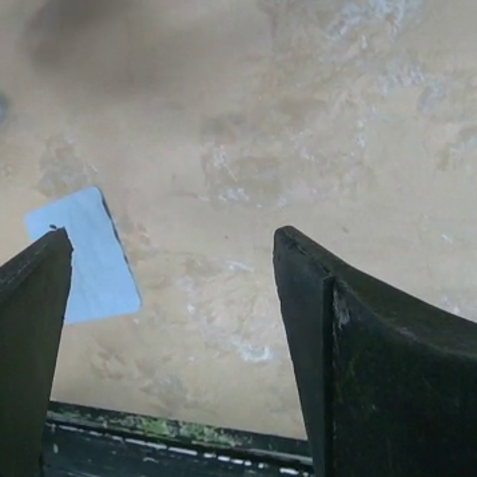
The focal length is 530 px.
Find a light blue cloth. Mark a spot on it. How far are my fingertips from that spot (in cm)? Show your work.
Where the fingertips would meet: pixel (167, 228), depth ≈ 15.0 cm
Light blue cloth: pixel (104, 291), depth ≈ 56.8 cm
Ahead = object depth − fingertip depth = 56.8 − 15.0 = 41.8 cm
Right of the fingertips ≈ -7.1 cm
Down from the fingertips ≈ 11.3 cm
Distance = √(ahead² + right² + down²) = √(41.8² + (-7.1)² + 11.3²) = 43.9 cm
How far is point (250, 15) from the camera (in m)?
0.42
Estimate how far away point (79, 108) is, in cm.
53.9
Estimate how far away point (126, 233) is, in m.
0.53
